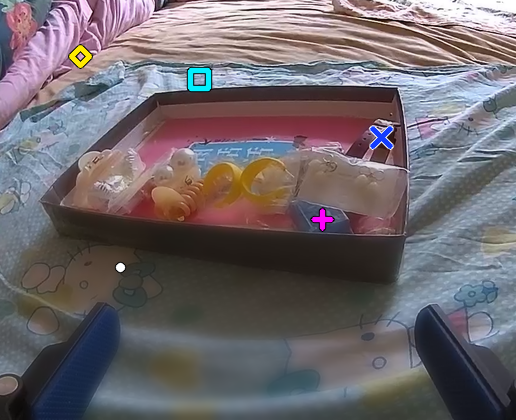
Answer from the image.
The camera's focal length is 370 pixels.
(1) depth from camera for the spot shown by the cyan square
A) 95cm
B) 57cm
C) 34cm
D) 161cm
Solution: B)
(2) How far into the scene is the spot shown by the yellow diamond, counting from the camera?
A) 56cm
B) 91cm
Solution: B)
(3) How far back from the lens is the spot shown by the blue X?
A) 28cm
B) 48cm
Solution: A)
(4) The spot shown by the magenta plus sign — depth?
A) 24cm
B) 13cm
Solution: A)
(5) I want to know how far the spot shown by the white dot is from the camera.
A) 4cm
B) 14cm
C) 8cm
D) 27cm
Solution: D)
